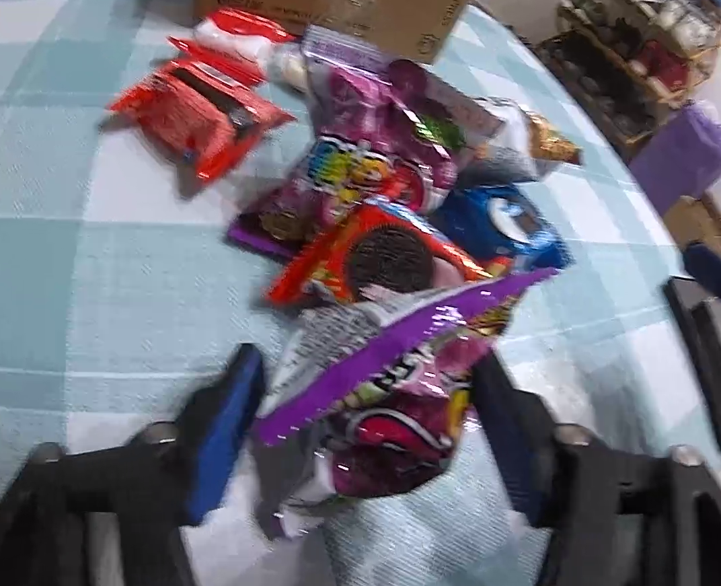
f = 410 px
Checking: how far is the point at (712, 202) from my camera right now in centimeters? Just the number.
130
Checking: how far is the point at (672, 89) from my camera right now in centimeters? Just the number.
129
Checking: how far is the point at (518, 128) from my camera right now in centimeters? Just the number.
20
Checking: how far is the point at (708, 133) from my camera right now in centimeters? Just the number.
114
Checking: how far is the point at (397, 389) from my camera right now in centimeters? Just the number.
10
